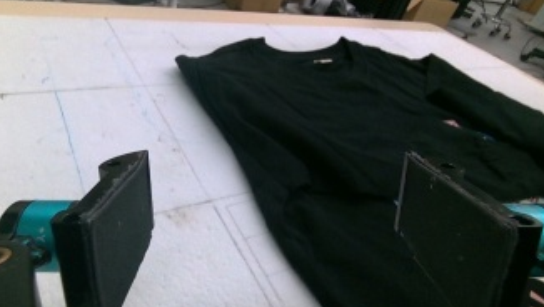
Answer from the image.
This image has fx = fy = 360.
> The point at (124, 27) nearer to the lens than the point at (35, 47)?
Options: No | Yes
No
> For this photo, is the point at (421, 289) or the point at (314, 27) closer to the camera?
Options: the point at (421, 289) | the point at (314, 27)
the point at (421, 289)
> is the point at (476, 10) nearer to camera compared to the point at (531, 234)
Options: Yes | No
No
